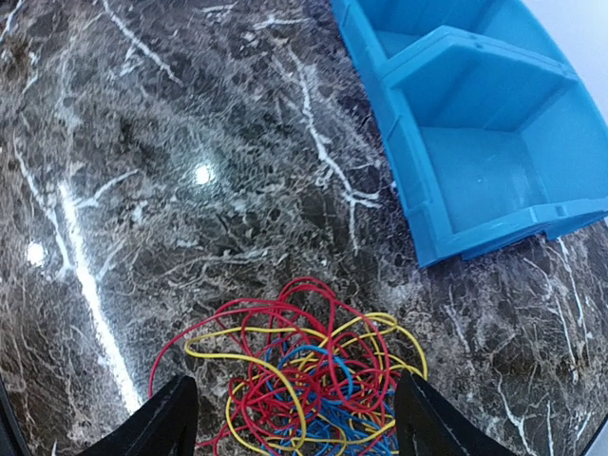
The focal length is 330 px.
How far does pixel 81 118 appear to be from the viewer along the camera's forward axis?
24.9 centimetres

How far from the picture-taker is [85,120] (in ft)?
0.820

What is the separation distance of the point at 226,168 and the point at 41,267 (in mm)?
174

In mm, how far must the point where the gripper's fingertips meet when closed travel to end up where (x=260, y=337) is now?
128

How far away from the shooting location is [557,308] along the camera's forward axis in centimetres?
26.5

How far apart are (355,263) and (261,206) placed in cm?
8.4

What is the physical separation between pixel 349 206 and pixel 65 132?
0.880 feet

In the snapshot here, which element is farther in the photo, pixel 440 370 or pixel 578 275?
pixel 578 275

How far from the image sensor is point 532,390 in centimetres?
23.1

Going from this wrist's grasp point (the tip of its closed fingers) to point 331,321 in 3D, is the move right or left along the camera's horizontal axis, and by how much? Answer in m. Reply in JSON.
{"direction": "right", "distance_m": 0.025}

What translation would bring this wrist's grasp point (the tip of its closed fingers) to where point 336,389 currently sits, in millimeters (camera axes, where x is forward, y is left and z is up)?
(111, -28, -58)

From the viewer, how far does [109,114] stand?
0.838 feet

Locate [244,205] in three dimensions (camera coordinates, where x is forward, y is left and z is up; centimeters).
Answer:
(24.7, 3.9, 1.8)

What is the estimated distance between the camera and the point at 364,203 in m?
0.264

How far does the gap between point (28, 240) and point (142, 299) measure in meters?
0.118

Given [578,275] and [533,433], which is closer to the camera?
[533,433]

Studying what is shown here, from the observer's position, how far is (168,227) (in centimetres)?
23.2

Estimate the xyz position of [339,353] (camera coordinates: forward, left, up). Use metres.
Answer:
(0.221, -0.032, -0.090)

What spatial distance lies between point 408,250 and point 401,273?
0.069 ft

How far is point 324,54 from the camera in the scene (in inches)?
12.48

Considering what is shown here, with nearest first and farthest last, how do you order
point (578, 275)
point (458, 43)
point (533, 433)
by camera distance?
point (458, 43) < point (533, 433) < point (578, 275)

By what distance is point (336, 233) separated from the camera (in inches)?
9.89

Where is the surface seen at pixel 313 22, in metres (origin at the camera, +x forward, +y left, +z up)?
(0.335, -0.021, 0.246)

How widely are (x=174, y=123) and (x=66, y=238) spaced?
0.437ft

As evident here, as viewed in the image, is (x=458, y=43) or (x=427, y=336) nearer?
(x=458, y=43)

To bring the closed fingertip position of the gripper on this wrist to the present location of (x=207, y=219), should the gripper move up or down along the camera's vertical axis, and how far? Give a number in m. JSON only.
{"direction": "up", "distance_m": 0.059}

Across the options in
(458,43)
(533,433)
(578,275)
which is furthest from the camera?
(578,275)
